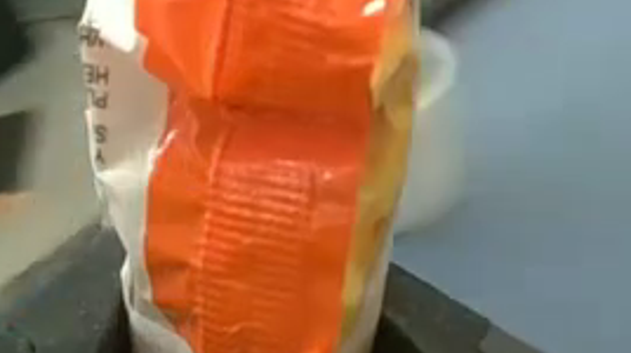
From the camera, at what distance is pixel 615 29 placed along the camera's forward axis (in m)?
0.51

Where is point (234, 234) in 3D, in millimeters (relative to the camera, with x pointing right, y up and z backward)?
(-8, -5, -70)

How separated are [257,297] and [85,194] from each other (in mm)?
1878

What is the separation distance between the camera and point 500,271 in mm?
381

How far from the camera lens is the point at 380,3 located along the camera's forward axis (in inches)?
2.58

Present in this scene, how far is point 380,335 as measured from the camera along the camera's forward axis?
0.08 metres

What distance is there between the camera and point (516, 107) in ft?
1.54

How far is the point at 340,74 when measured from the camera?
0.07m

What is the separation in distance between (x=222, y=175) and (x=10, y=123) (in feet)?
7.60

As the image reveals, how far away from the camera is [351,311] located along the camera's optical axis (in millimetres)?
72

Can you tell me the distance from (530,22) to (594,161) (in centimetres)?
14.2

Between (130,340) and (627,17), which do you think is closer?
(130,340)

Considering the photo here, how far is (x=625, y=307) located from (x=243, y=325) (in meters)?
0.32

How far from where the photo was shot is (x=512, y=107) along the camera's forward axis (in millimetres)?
470

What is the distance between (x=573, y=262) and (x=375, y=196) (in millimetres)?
326

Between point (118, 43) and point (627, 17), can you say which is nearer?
point (118, 43)

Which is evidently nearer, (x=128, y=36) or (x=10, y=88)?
(x=128, y=36)

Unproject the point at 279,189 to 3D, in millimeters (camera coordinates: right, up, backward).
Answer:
(-3, -1, -69)

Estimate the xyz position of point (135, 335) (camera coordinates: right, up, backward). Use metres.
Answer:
(-0.019, -0.016, -0.078)

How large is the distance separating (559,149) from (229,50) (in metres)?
0.39

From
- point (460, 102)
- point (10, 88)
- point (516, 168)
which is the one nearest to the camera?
point (516, 168)

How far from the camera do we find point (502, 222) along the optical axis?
15.89 inches

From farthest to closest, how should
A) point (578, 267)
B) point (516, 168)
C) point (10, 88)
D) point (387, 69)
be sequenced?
point (10, 88), point (516, 168), point (578, 267), point (387, 69)
